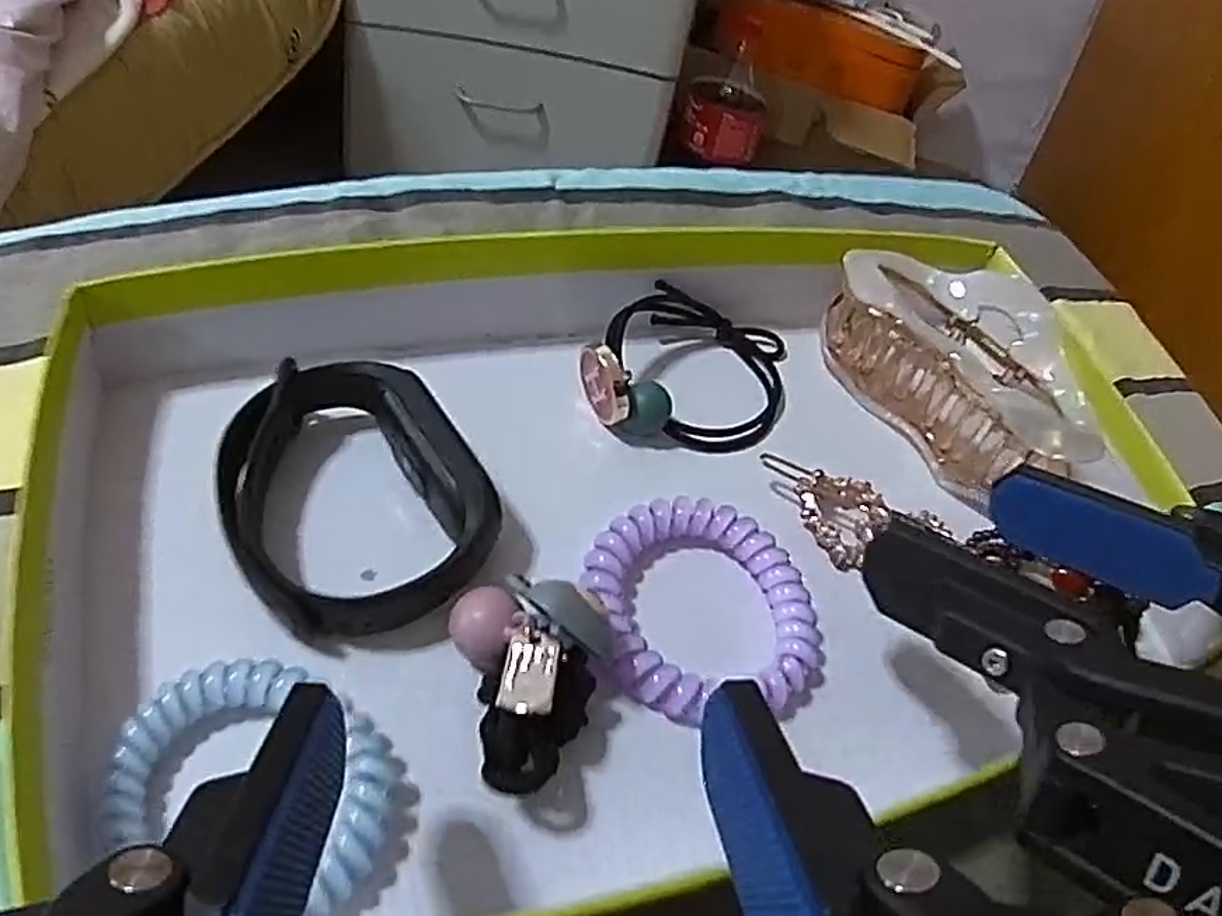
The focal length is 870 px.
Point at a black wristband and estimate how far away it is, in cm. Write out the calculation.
Location: (434, 455)
Edge pixels: (242, 570), (451, 421)
Span in the image = sqrt((451 - 242)^2 + (570 - 421)^2) = 257 px
Real span: about 5.4 cm
Distance = focal length * real span / span in the image = 870 * 5.4 / 257 = 18.3 cm
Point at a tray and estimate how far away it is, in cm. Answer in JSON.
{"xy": [129, 594], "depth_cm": 16.9}
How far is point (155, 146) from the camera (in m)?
0.67
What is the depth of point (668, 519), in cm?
19.0
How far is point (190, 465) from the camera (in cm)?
19.2
